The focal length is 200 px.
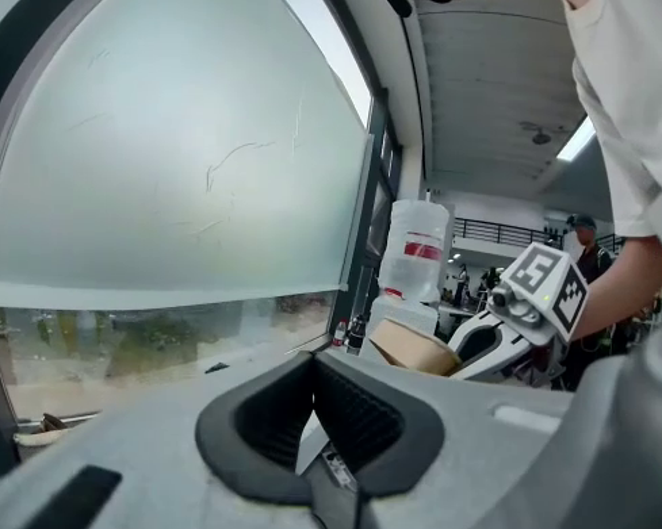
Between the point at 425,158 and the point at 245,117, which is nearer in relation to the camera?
the point at 245,117

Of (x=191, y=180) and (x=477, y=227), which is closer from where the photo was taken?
(x=191, y=180)

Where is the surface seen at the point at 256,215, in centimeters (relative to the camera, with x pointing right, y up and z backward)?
(-26.6, 17.5, -68.7)

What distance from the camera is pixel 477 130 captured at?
6.589ft

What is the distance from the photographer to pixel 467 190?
3.149 m

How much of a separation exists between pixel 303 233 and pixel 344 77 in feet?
3.278

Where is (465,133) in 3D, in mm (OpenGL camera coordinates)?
(1791, 1673, -2143)

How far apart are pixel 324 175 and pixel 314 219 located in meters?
0.246

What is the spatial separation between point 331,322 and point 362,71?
194.3cm

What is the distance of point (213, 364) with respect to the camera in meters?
0.677

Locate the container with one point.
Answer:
(413,348)

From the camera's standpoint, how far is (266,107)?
0.574 meters

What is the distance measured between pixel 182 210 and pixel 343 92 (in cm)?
111.2

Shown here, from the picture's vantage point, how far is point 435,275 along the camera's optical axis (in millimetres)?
897

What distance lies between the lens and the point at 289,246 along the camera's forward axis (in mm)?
906

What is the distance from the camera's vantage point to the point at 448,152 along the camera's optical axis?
8.807 ft

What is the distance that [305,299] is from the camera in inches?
47.06

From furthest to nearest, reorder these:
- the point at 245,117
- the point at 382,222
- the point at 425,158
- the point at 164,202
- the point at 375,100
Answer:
the point at 425,158 → the point at 382,222 → the point at 375,100 → the point at 245,117 → the point at 164,202
